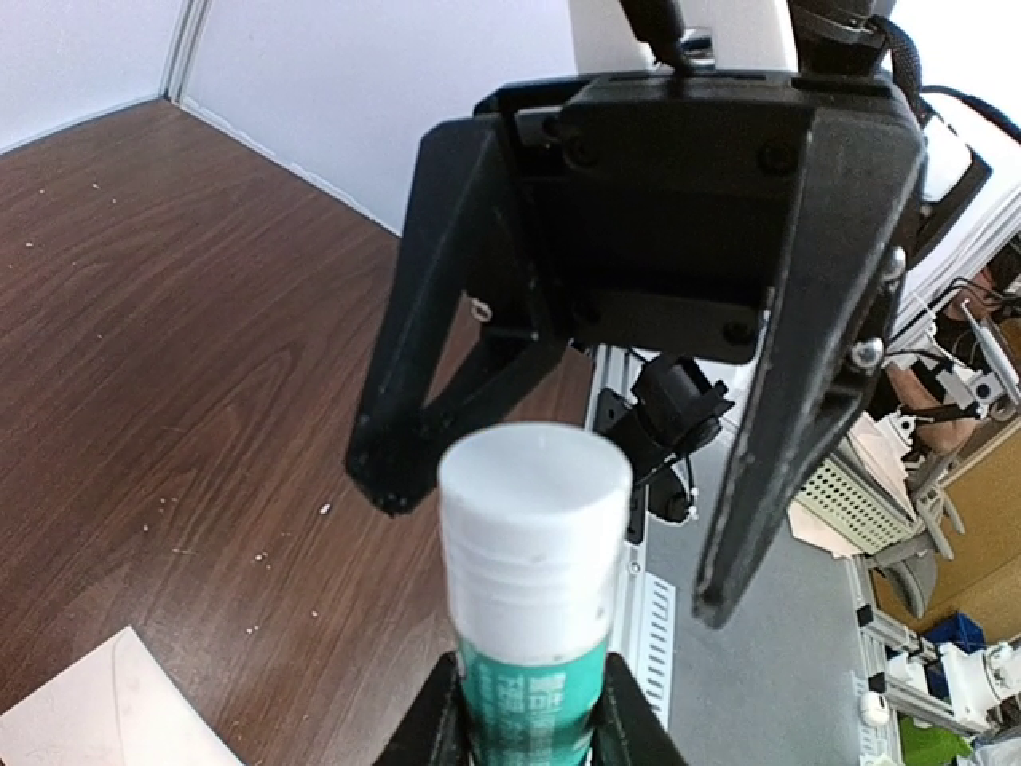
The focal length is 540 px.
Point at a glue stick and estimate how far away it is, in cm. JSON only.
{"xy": [533, 493], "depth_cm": 5.6}
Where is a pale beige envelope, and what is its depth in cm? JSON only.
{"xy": [112, 710], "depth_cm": 19.1}
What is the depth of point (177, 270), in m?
0.396
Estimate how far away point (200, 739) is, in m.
0.210
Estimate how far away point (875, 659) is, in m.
0.587
